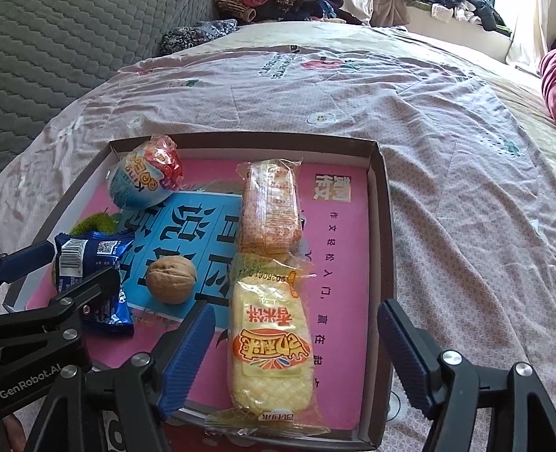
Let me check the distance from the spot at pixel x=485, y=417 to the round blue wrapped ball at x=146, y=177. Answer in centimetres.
29.6 centimetres.
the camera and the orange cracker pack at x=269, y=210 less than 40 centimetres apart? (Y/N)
Y.
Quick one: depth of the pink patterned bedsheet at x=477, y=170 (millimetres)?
226 millimetres.
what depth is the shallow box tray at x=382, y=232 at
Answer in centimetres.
17.1 centimetres.
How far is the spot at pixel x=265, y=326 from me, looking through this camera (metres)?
0.125 metres.
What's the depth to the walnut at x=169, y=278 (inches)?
6.0 inches.
